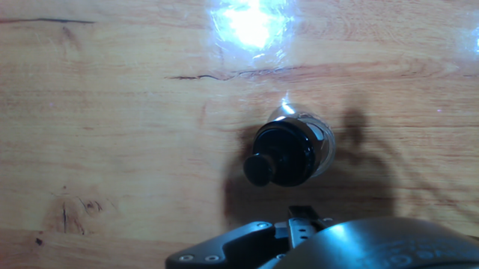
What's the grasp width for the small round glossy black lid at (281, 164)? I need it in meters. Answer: 0.061 meters
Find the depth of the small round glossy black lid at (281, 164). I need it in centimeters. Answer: 29.3 centimeters
